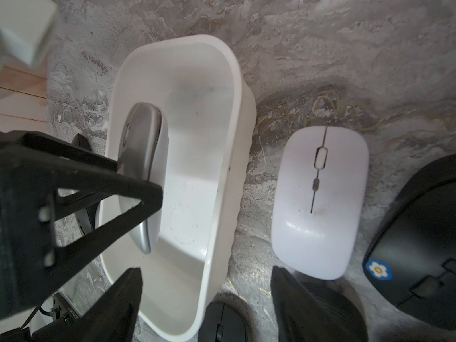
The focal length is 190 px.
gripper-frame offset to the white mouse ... Right: 80 millimeters, up: 6 millimeters and forward: 52 millimeters.
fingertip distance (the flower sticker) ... 118 millimeters.
